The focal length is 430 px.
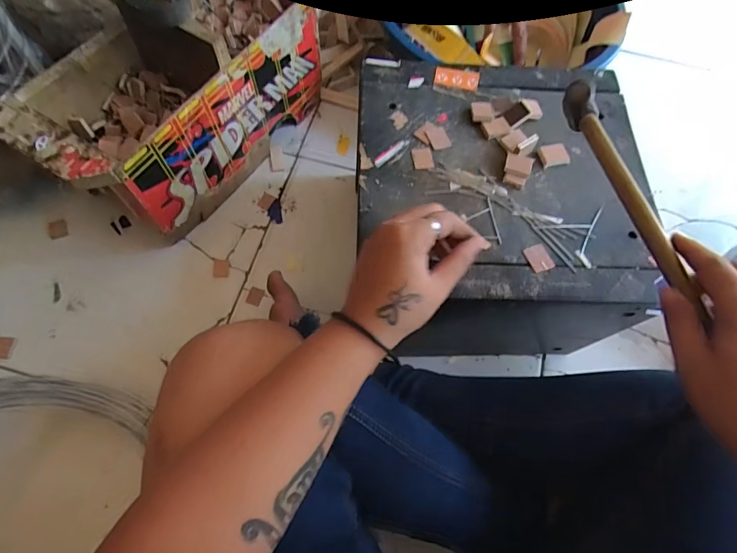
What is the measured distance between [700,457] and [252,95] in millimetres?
585

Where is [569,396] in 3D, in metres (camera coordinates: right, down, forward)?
(0.186, 0.111, 0.394)

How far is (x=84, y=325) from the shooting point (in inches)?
21.07

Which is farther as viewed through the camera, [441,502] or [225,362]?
[441,502]

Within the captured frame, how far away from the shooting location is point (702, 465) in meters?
0.308

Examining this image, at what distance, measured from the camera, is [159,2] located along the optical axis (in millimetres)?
448

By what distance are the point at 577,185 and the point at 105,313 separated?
56.5 centimetres

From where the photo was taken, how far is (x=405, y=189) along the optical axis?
0.394 metres

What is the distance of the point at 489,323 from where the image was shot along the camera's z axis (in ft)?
1.384

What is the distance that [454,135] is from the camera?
42.2 centimetres

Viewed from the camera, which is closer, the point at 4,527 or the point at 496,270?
the point at 496,270

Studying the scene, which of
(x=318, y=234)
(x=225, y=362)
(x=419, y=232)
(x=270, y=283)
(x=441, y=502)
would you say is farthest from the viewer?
(x=318, y=234)

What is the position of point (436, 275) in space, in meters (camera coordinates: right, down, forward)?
(0.048, -0.001, 0.301)

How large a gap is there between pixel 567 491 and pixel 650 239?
0.748 ft

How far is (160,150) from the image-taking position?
1.518 ft

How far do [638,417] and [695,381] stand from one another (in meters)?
0.121

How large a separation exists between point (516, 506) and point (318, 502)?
0.188 metres

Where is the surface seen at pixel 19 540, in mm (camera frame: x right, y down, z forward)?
(-378, 286, 463)

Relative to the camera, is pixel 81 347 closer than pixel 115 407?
No

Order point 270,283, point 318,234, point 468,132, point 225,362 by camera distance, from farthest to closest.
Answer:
point 318,234 → point 270,283 → point 468,132 → point 225,362

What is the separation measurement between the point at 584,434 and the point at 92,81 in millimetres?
670

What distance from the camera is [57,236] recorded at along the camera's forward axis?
587 millimetres

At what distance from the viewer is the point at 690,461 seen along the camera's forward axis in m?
0.315
